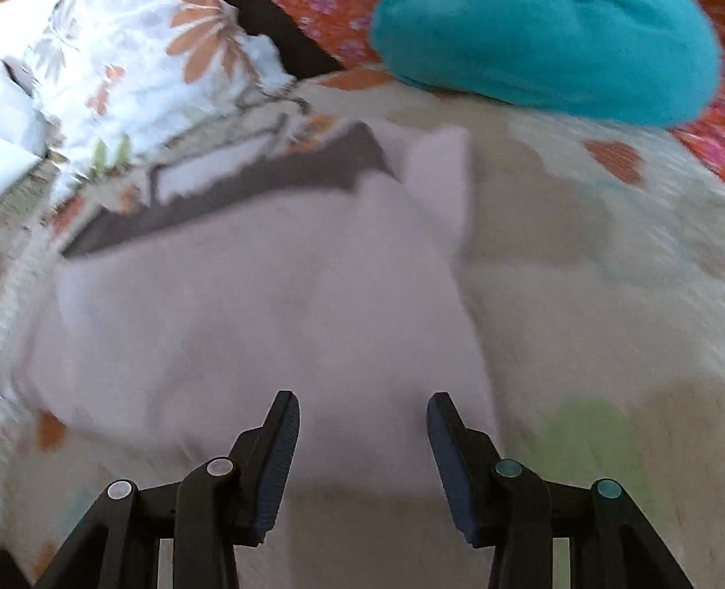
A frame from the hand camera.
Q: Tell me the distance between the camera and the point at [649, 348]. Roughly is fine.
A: ~125 millimeters.
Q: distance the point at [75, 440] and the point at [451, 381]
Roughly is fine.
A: ~216 millimeters.
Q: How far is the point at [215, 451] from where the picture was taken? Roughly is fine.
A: ~134 millimeters.
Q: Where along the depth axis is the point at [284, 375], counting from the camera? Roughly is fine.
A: ~149 millimeters.
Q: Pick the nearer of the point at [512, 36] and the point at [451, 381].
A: The point at [451, 381].
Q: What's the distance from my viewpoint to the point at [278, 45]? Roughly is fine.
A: ~373 millimeters.
